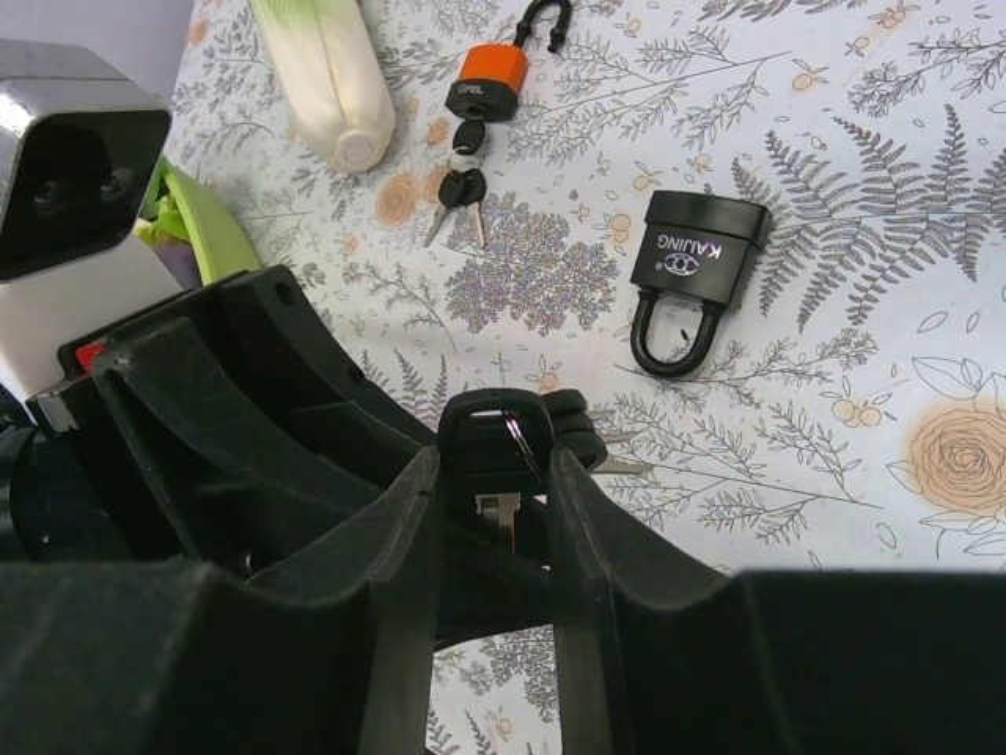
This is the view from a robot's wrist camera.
### Is it wrong to say that the black KAIJING padlock at pixel (703, 239) sits left of the orange OPEL padlock at pixel (483, 93) from the camera's point of view?
a) no
b) yes
b

### Which direction, left or right as seen by the camera, moves the black KAIJING padlock at pixel (703, 239) horizontally farther from the orange OPEL padlock at pixel (483, 93)?
a) left
b) right
b

### Trimming the image from the top edge downward, which of the black KAIJING padlock at pixel (703, 239) or the orange OPEL padlock at pixel (483, 93) stays visible longer?
a) the black KAIJING padlock
b) the orange OPEL padlock
a

